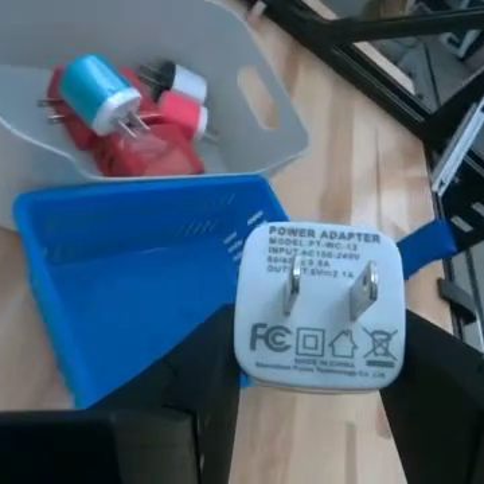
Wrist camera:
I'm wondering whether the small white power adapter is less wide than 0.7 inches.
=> No.
